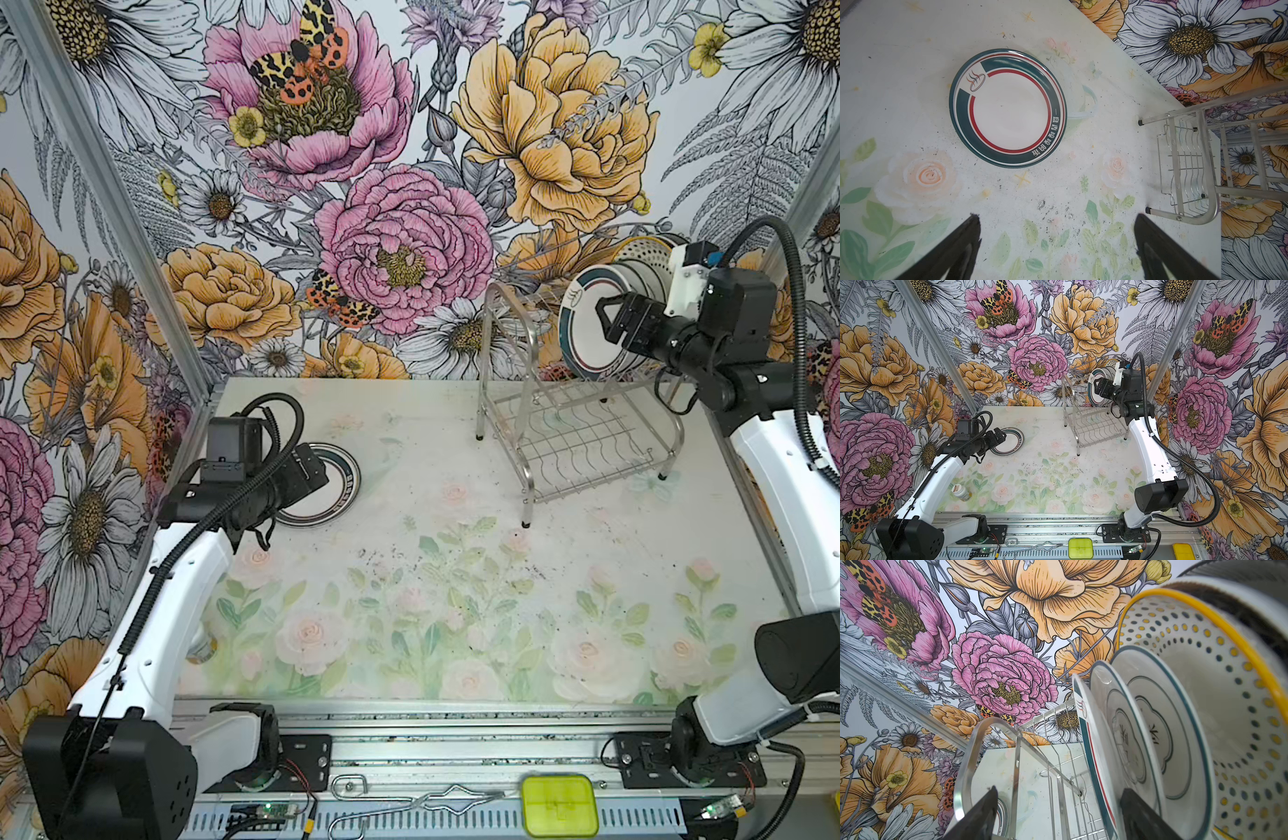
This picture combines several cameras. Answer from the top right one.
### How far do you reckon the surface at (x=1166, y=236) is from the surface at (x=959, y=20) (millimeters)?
391 mm

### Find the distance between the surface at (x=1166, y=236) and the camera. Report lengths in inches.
3.0 in

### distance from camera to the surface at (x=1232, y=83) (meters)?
0.478 m

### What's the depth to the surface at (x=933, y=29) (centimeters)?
26.3 cm

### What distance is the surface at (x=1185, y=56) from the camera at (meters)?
0.447 m

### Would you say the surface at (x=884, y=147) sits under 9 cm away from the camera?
no

